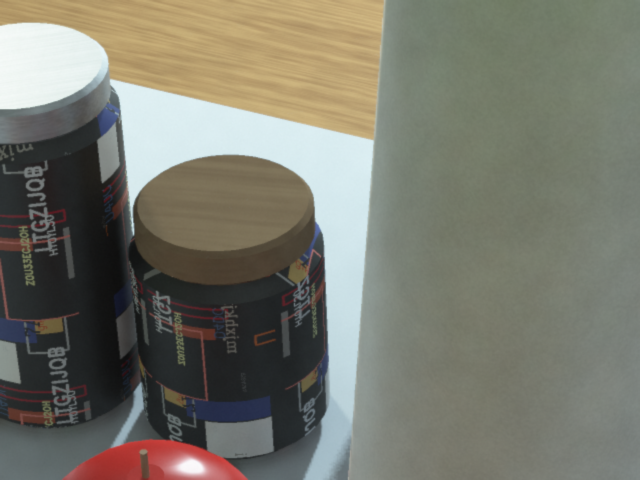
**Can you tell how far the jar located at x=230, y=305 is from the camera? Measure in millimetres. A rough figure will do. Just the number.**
825

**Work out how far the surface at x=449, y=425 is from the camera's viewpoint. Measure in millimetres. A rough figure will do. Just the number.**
501

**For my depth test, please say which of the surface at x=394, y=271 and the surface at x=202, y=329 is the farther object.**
surface at x=202, y=329

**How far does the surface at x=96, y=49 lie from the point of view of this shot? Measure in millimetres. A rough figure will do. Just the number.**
840

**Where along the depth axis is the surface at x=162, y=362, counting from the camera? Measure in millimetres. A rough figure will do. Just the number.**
852

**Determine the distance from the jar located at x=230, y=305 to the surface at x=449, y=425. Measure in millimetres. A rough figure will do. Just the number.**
330

